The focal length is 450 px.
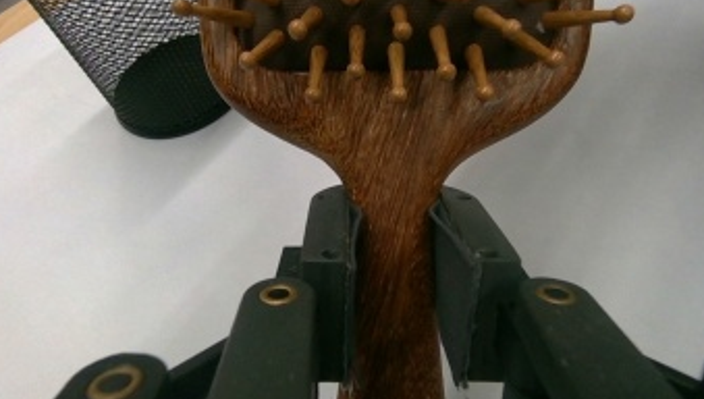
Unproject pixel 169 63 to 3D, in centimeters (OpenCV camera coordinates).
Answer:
(-8.8, -6.6, 21.6)

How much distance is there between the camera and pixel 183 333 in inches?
7.27

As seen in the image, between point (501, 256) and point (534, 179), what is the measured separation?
144 millimetres

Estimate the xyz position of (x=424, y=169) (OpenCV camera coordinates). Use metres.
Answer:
(0.013, -0.006, 0.083)

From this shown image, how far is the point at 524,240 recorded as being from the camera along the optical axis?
18.7cm

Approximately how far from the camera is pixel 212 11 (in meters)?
0.08

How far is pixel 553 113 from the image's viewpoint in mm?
221

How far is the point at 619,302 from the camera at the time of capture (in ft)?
0.55

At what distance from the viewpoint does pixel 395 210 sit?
8.4 centimetres

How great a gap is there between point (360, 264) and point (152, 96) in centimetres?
18.8

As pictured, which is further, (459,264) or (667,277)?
(667,277)

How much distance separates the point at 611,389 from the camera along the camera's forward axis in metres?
0.05

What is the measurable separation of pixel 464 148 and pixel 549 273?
116 millimetres

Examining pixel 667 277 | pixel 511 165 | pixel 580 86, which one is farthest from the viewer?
pixel 580 86

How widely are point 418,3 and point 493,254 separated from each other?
0.149ft

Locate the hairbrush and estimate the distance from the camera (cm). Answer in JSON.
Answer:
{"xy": [393, 167], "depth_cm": 8.3}

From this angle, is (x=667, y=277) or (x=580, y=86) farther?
(x=580, y=86)

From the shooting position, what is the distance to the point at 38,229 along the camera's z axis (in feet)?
0.74
